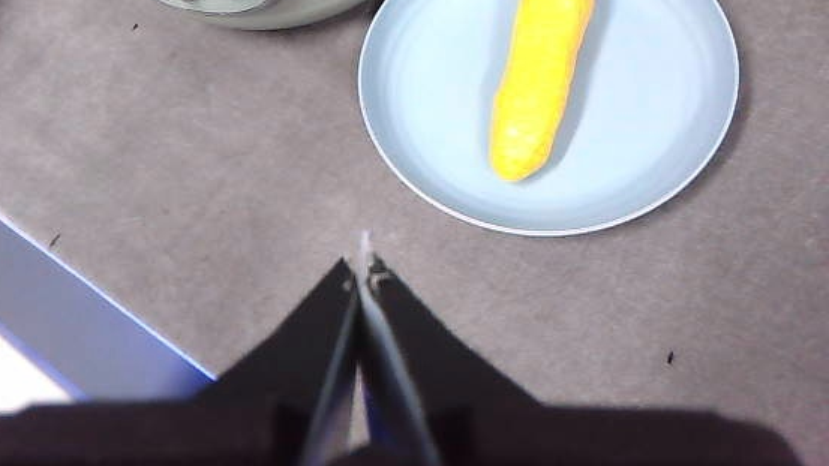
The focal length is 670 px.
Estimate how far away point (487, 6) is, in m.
0.413
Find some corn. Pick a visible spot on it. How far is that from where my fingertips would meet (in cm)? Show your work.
Where the fingertips would meet: at (360, 272), depth ≈ 13.4 cm
Corn: at (553, 12), depth ≈ 36.4 cm
Ahead = object depth - fingertip depth = 36.4 - 13.4 = 23.0 cm
Right of the fingertips ≈ 10.4 cm
Down from the fingertips ≈ -9.5 cm
Straight-line distance = √(ahead² + right² + down²) = √(23.0² + 10.4² + (-9.5)²) = 27.0 cm
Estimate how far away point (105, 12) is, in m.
0.487
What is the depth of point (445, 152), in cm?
37.8
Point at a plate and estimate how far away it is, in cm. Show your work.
Position in the image: (651, 107)
Opposite edges: (359, 77), (738, 77)
Size in pixels = 738 - 359 = 379 px
Real size ≈ 19.9 cm
Distance = focal length · real size / size in pixels = 670 · 19.9 / 379 = 35.2 cm
